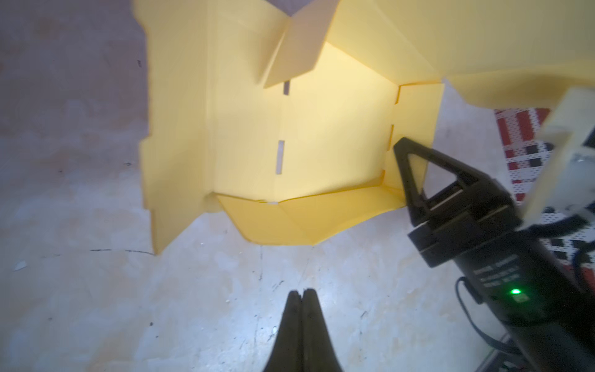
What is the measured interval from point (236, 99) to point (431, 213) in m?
0.171

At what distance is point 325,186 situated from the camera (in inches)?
6.86

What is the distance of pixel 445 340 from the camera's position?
352 mm

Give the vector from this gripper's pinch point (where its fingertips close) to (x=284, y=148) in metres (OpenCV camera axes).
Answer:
(-0.010, -0.072, 0.043)

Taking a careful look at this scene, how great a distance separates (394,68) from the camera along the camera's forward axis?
0.176 meters

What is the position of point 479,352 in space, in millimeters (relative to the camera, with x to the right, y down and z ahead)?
(328, 292, 387)

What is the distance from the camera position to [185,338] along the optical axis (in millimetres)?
202

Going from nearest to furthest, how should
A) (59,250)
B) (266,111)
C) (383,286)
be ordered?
1. (266,111)
2. (59,250)
3. (383,286)

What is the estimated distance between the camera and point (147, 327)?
0.190m

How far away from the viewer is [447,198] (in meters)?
0.174

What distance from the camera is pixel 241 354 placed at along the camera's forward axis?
0.220m

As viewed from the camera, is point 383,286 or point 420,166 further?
point 383,286

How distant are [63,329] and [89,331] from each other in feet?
0.053

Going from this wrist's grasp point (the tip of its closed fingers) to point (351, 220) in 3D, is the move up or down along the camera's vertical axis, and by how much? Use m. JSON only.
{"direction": "up", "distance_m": 0.027}

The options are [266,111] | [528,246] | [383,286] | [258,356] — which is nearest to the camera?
[266,111]

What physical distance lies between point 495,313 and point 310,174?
171mm

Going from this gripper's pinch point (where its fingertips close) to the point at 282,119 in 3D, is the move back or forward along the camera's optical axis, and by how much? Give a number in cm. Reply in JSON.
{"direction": "forward", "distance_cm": 3.7}

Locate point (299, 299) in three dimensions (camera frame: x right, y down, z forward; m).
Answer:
(-0.001, 0.044, 0.086)

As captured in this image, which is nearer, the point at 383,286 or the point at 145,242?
the point at 145,242

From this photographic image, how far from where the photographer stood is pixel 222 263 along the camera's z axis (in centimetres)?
22.1

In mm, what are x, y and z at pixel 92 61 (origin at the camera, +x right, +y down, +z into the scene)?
(-193, -105, 193)

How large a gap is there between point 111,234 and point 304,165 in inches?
7.20

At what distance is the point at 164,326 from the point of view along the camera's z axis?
0.196 meters

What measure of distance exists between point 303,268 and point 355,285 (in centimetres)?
8.3

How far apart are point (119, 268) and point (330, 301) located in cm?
22.7

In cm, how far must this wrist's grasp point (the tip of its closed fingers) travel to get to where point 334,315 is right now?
21.0
